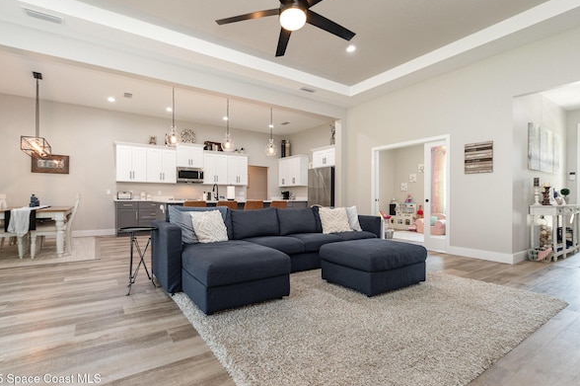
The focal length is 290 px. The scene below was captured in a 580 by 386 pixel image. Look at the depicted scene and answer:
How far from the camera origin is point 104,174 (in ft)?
23.8

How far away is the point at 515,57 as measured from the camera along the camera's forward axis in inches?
170

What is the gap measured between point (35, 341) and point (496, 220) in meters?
5.64

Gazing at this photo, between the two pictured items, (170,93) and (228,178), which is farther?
(228,178)

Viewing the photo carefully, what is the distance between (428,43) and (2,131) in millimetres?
8790

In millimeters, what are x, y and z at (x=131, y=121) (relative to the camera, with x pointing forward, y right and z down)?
(7610, -4286, -1924)

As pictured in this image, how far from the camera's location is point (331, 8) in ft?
12.0

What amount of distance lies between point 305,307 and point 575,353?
1850 millimetres

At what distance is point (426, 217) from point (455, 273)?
6.13 feet

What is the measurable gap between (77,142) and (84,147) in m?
0.18

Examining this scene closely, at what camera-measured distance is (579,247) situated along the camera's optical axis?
5.64 meters

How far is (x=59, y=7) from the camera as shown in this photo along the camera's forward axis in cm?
330

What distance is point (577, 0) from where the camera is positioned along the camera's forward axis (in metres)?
3.38

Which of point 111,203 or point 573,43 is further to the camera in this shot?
point 111,203

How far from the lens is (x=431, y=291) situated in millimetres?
3086

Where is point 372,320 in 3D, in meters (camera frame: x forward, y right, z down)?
(2.36, 0.66, 1.02)

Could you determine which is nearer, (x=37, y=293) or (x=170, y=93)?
(x=37, y=293)

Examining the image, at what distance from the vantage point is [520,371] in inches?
68.8

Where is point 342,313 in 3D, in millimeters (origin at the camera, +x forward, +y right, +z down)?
(2484, 446, 1024)

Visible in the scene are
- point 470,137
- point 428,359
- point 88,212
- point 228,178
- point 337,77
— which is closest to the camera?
point 428,359

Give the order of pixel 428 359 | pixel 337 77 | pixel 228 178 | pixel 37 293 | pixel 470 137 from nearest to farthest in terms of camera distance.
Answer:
pixel 428 359, pixel 37 293, pixel 470 137, pixel 337 77, pixel 228 178

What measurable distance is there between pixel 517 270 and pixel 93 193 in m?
8.74

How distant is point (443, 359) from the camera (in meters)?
1.82
